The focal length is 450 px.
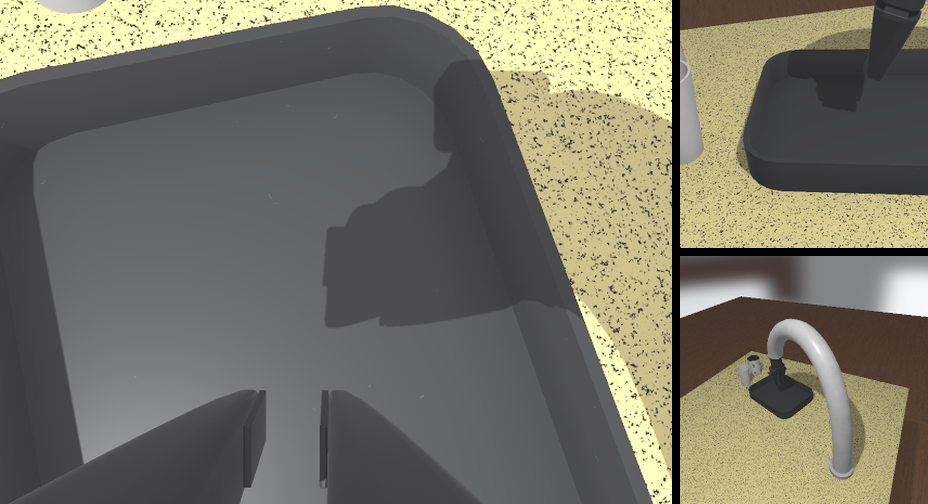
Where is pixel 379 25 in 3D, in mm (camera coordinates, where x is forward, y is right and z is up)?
(204, 19, 102)

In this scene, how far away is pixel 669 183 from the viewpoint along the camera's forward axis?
24.7 centimetres

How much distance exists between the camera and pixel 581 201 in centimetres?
24.0

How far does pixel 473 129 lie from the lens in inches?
8.45

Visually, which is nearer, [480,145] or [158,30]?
[480,145]

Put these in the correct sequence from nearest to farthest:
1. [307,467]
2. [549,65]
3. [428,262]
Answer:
[307,467]
[428,262]
[549,65]

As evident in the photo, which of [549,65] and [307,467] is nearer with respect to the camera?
[307,467]

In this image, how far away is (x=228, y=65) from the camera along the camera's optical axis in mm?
203

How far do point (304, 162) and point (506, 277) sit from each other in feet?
0.378

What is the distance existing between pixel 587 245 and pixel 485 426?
0.108m

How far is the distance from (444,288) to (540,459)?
90mm

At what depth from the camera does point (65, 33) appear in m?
0.232

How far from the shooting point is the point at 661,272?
0.236 m

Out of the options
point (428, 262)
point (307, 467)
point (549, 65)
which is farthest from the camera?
point (549, 65)

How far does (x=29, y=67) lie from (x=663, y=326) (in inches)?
13.68

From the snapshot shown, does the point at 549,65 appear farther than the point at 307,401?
Yes

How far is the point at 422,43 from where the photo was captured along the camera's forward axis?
0.210 m

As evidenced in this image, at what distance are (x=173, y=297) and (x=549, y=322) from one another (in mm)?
168

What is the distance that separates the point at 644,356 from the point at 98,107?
29.0cm

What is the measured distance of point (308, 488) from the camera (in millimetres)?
198

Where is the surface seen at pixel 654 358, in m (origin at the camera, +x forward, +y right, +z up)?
(0.227, 0.160, -0.053)

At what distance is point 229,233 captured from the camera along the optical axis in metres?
0.217

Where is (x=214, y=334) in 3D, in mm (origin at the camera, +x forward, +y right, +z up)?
(207, -56, -38)
